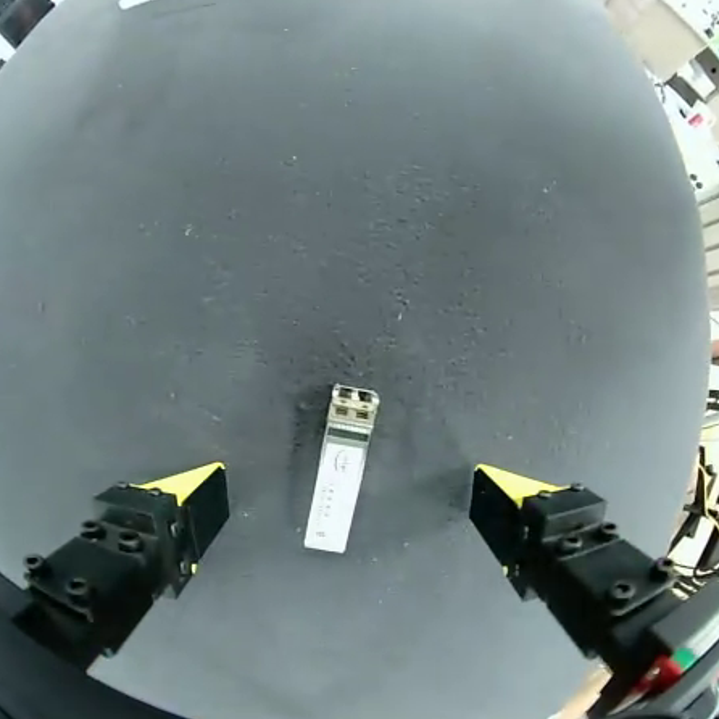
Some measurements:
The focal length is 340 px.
Set the gripper width for the optical module at x=342, y=468: how wide is it? Use a full sentence.
The optical module at x=342, y=468 is approximately 1.4 cm in width.
